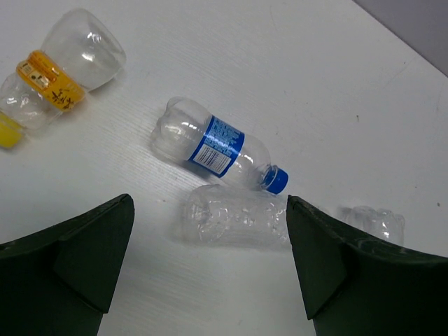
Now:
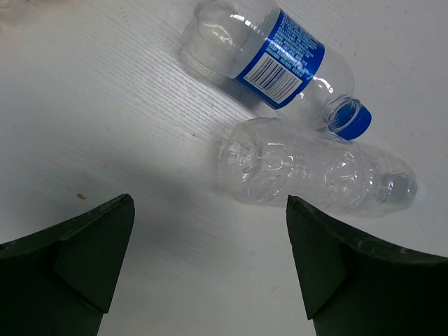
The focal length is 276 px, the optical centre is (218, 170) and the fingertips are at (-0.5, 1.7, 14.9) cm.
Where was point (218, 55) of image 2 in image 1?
[175, 146]
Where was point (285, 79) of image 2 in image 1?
[219, 158]
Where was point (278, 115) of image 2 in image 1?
[222, 181]
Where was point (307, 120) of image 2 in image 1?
[241, 183]
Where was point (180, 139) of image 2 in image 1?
[154, 205]
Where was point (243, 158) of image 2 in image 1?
[197, 214]
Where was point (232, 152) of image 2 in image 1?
[193, 211]
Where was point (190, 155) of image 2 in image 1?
[162, 216]
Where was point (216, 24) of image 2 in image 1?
[173, 126]
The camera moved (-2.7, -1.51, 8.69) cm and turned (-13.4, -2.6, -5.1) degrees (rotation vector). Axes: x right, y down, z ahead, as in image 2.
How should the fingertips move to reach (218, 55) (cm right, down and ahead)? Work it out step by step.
Same point in image 1: (175, 146)
Lens distortion: small
Corrected for the turn = (175, 146) rotated by (13.4, 2.6, 5.1) degrees = (191, 75)
Parallax in x = 191 - 218 = -27 px
Pixels from centre = 191 - 218 = -27 px
Depth = (focal length × move right - pixels from centre × move ahead) / parallax = (276 × (-2.7) - (-27) × 8.69) / (-27) = (-745.2 - (-234.63)) / (-27) = -510.57 / (-27) = 18.9 cm
Right of the camera = (x - centre x) × depth / focal length = (218 - 218) × 18.9 / 276 = 0.0 cm
Down from the camera = (y - centre y) × depth / focal length = (55 - 170) × 18.9 / 276 = -7.9 cm
Offset = (right, down, depth) - fingertips = (0.0, -7.9, 18.9) - (-0.5, 1.7, 14.9) = (0.5, -9.6, 4.0) cm
Is that point where the fingertips would close? no
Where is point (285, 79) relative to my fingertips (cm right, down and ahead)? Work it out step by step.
Same point in image 1: (219, 158)
Lens distortion: small
Corrected for the turn = (219, 158) rotated by (13.4, 2.6, 5.1) degrees = (236, 92)
Parallax in x = 236 - 285 = -49 px
Pixels from centre = 236 - 218 = 18 px
Depth = (focal length × move right - pixels from centre × move ahead) / parallax = (276 × (-2.7) - 18 × 8.69) / (-49) = (-745.2 - 156.42) / (-49) = -901.62 / (-49) = 18.4 cm
Right of the camera = (x - centre x) × depth / focal length = (285 - 218) × 18.4 / 276 = 4.5 cm
Down from the camera = (y - centre y) × depth / focal length = (79 - 170) × 18.4 / 276 = -6.1 cm
Offset = (right, down, depth) - fingertips = (4.5, -6.1, 18.4) - (-0.5, 1.7, 14.9) = (5.0, -7.8, 3.5) cm
Is that point where the fingertips would close? no
